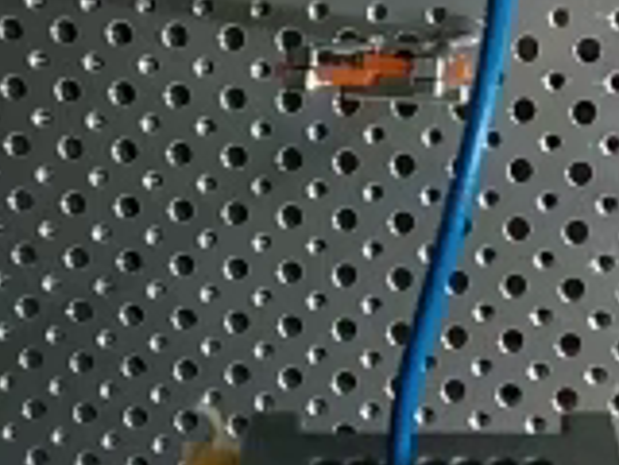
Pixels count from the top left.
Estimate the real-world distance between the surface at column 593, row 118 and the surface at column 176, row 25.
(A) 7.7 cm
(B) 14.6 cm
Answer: (B) 14.6 cm
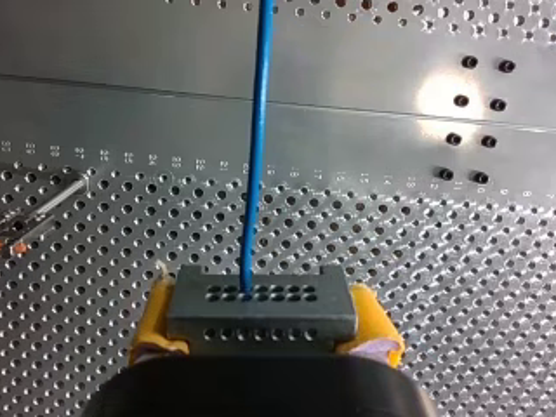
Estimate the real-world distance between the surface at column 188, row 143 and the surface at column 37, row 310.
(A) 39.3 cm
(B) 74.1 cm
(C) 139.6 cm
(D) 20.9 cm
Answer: (D) 20.9 cm
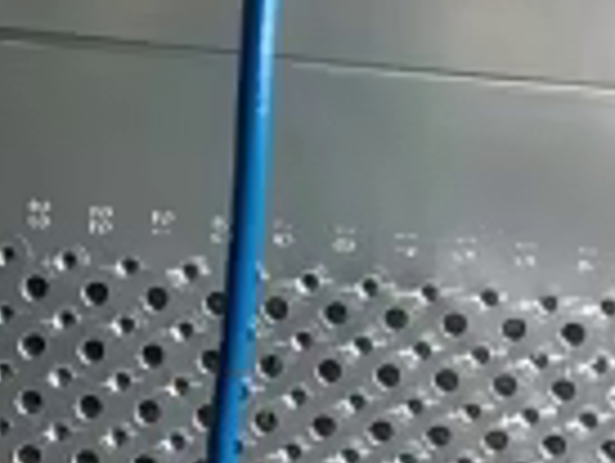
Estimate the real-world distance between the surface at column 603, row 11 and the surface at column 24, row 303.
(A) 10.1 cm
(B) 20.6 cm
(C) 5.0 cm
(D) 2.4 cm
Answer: (B) 20.6 cm
